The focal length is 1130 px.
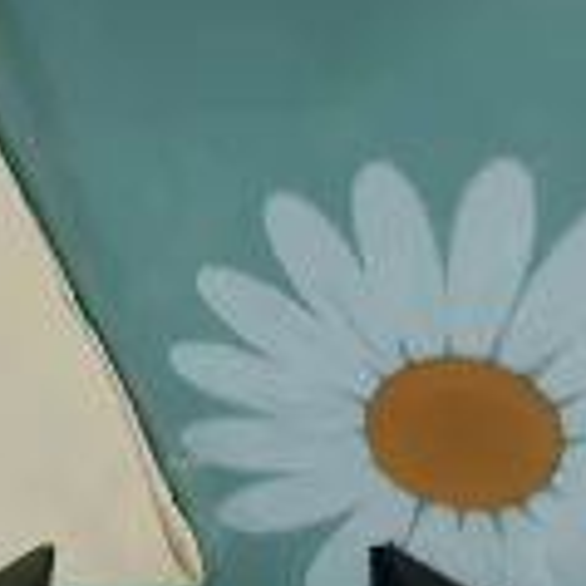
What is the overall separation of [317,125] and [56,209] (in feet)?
0.190

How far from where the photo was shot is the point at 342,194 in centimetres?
21.3

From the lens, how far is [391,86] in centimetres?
20.2

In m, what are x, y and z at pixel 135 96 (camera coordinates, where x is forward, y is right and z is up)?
(0.214, -0.030, 0.037)

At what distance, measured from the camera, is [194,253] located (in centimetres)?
22.6

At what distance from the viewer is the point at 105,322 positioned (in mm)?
239

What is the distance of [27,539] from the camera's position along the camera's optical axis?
276 millimetres

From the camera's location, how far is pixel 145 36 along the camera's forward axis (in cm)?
20.8

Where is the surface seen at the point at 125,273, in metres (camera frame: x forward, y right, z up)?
(0.232, -0.035, 0.004)

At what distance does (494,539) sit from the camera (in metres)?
0.241

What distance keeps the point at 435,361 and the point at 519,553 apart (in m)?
0.049

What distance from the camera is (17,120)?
222 mm

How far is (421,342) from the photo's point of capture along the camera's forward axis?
0.223m

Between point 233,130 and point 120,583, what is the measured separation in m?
0.124

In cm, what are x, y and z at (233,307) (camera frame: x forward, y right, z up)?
(23.0, -1.2, -0.3)

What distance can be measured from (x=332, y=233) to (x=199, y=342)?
0.039 m

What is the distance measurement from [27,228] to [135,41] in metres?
0.048

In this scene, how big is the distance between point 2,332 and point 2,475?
0.137ft
